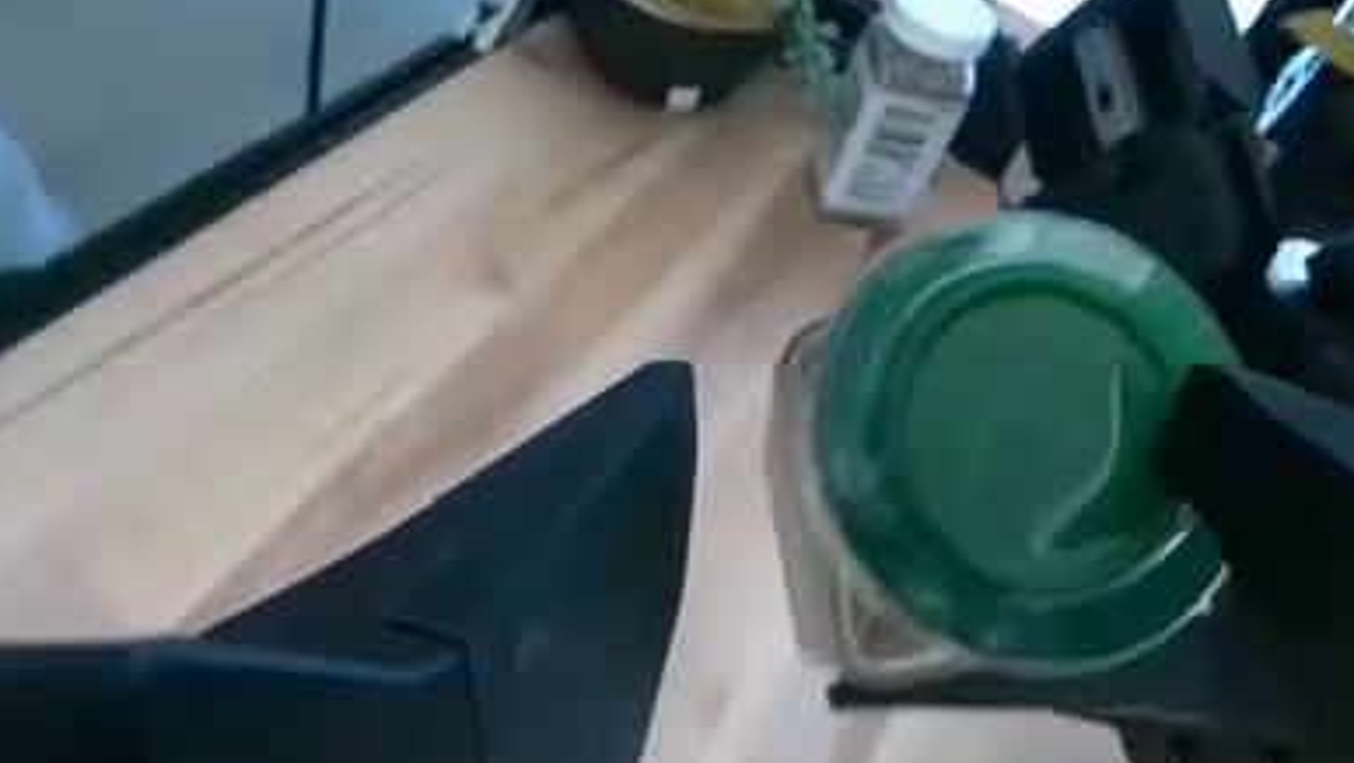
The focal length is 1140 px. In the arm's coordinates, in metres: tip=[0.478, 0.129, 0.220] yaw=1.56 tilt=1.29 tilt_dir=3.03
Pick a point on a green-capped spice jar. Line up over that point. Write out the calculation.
Green-capped spice jar: at (988, 537)
Spot straight below the gripper: (929, 452)
Error right in the image ≈ 0.007 m
Error up in the image ≈ -0.007 m
Image right, in the arm's axes = (cos(yaw), sin(yaw)) = (cos(1.56), sin(1.56)) = (0.011, 1.000)
Image up, in the arm's axes = (-sin(yaw), cos(yaw)) = (-1.000, 0.011)
Move = error right × image right + error up × image up = 0.007 × (0.011, 1.000) + (-0.007) × (-1.000, 0.011) = (0.007, 0.007) m
Target = tip + move = (0.478, 0.129) + (0.007, 0.007) = (0.485, 0.136) m
Length of the move = √(0.007² + 0.007²) = 0.010 m
Lined up already (within 0.02 m)? 0.010 < 0.02, so yes
